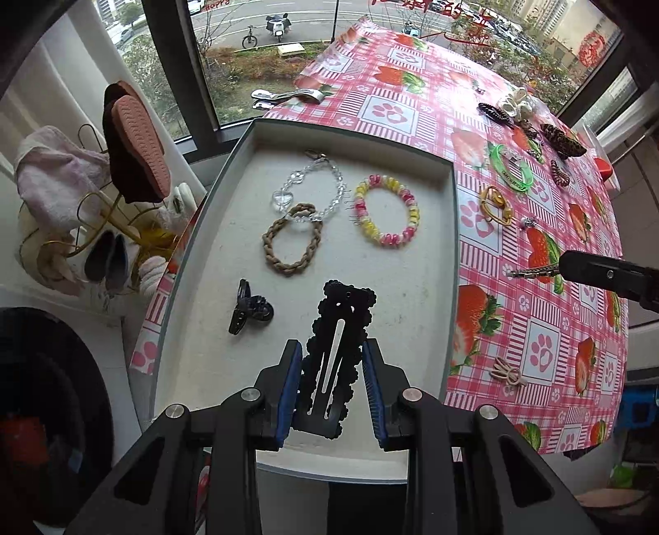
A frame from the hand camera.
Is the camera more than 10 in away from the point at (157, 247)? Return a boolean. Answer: true
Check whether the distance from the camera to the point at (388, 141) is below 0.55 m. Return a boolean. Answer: true
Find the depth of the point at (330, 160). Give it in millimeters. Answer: 242 mm
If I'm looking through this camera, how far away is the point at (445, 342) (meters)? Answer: 0.180 m
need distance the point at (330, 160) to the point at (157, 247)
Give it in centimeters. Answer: 66.3 cm
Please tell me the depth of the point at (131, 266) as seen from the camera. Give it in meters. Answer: 0.536 m
